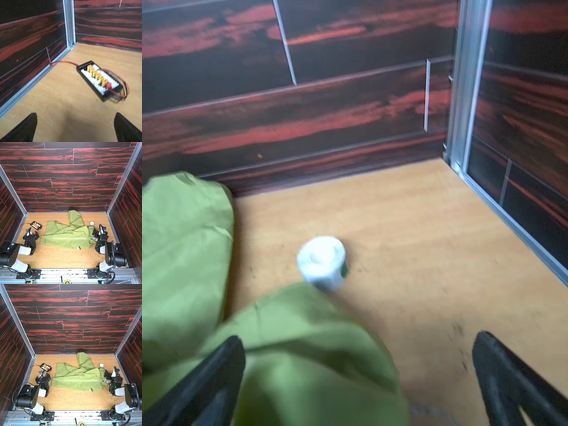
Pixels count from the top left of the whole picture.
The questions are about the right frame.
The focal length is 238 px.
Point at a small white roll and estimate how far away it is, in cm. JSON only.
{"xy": [321, 260], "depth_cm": 25.7}
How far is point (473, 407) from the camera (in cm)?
16.8
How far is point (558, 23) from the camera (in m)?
0.247
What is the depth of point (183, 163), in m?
0.427
